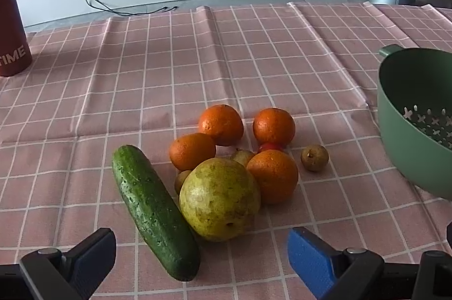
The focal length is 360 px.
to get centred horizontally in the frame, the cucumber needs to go right.
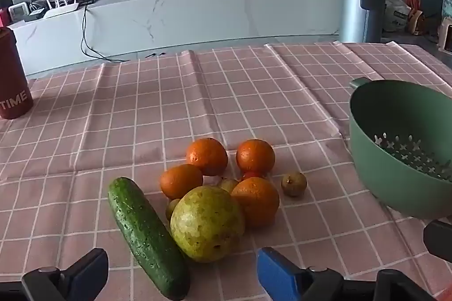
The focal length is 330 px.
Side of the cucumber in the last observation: left.
